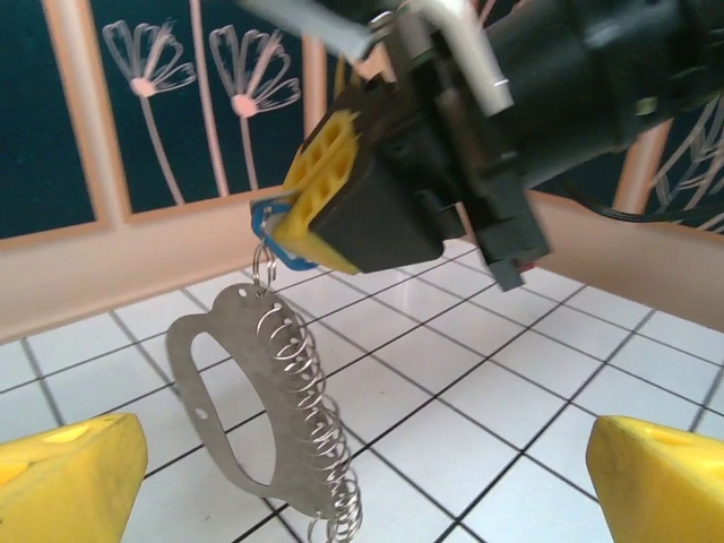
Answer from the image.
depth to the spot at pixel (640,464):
3.1 inches.
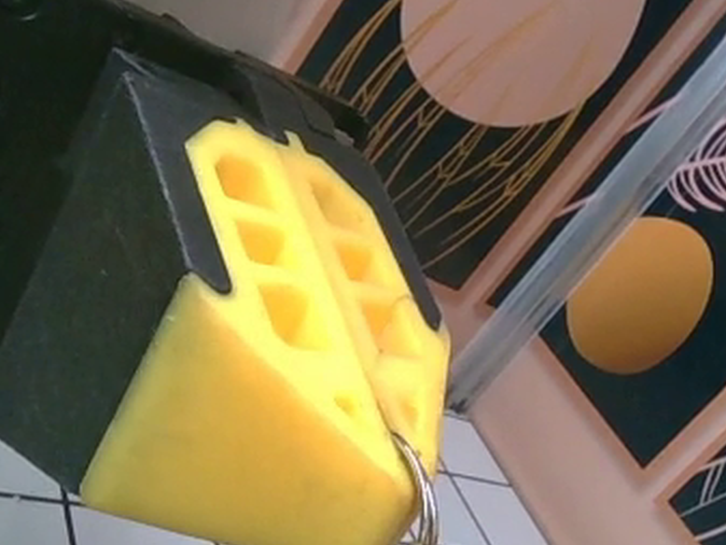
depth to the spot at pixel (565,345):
37.3 inches.
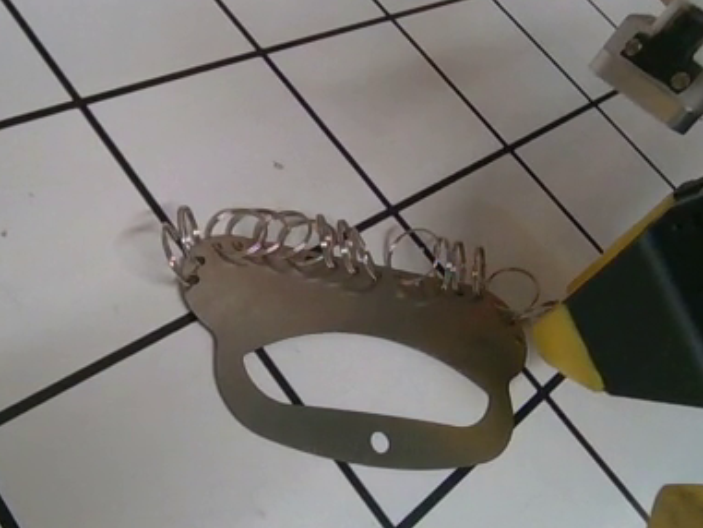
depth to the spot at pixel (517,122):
16.3 inches.
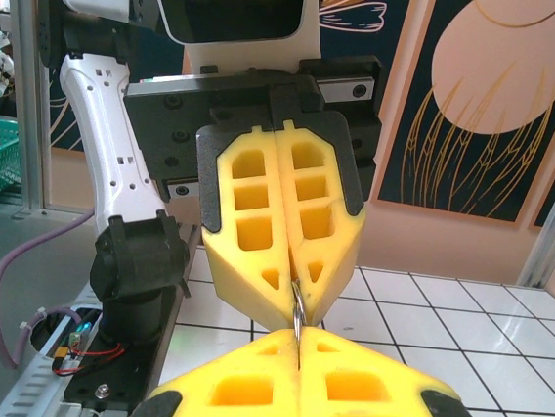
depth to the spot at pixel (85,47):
16.0 inches.
